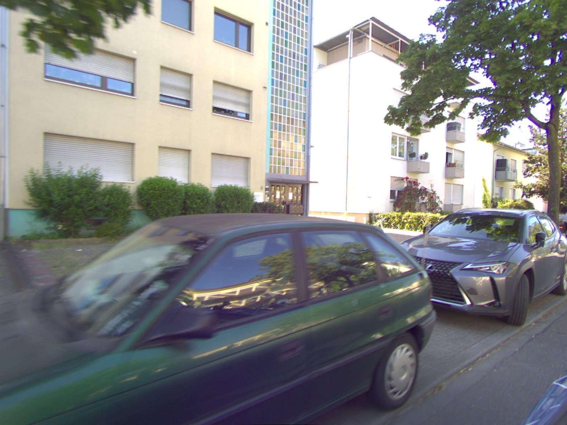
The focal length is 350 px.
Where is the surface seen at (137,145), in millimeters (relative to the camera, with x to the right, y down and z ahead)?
(-4960, -2179, 11888)

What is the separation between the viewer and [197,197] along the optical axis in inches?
487

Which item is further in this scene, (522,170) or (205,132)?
(522,170)

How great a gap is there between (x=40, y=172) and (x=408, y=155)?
23.0 m

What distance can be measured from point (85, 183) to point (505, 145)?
39550 mm

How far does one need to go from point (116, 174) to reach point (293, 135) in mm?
8075

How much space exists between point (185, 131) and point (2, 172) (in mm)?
5632

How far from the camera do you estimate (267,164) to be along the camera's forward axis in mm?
15557

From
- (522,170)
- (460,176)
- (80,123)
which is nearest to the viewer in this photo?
(80,123)

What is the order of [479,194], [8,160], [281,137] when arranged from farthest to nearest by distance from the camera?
[479,194]
[281,137]
[8,160]

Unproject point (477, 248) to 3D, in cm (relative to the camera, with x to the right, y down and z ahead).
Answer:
(260, 46, 473)

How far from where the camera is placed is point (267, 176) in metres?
15.6

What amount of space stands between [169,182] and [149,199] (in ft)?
2.79

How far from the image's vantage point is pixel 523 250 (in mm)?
4724

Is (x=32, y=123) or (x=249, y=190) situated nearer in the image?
(x=32, y=123)

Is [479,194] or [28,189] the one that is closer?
[28,189]

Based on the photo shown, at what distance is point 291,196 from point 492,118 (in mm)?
8612

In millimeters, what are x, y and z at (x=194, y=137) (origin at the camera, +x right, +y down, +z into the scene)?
(-3361, -2703, 13213)

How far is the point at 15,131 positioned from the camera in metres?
9.74

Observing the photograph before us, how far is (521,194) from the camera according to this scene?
40.3 m

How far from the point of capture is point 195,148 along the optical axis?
1331 cm

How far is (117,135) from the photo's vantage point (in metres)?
11.5

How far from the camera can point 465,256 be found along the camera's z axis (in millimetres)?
4586
